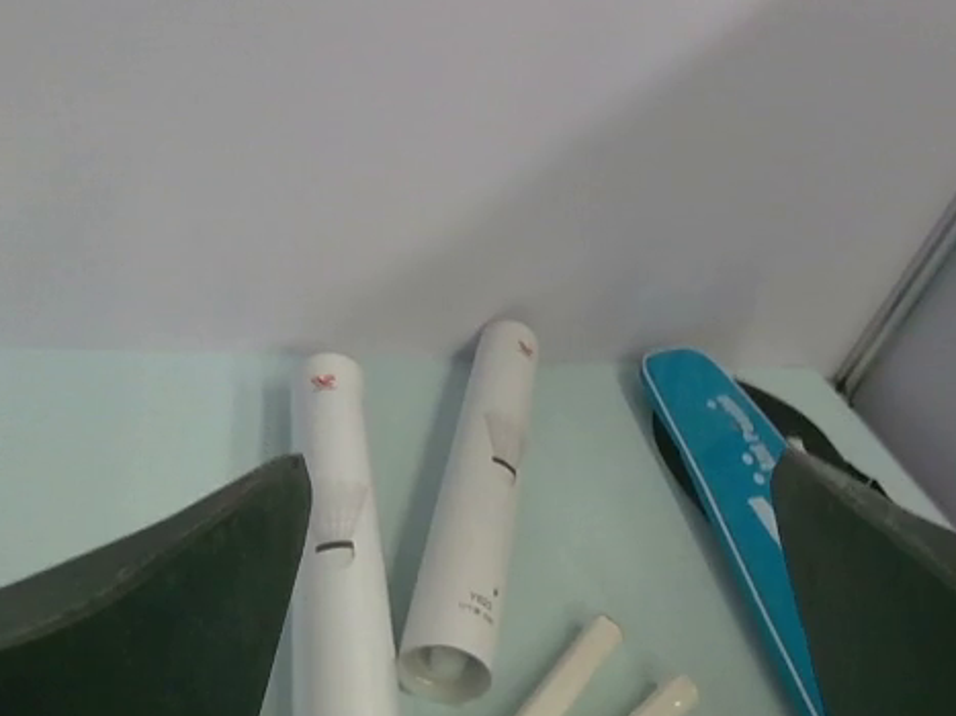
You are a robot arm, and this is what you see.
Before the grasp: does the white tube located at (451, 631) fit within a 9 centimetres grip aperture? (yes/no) yes
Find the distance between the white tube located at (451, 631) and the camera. 0.516 metres
